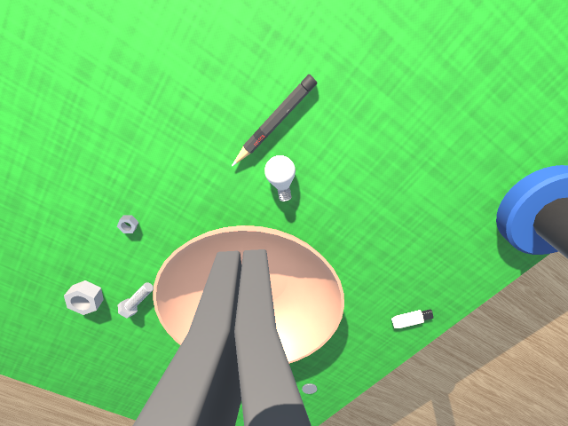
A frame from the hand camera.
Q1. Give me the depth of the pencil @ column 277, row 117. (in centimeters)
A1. 27.4

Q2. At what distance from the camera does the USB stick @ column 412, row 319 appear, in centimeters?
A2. 39.1

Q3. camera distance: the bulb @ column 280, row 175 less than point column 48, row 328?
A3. Yes.

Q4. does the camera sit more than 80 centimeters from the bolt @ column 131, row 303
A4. No.

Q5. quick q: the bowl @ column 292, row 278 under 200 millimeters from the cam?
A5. No.

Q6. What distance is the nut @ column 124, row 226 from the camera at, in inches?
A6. 13.1

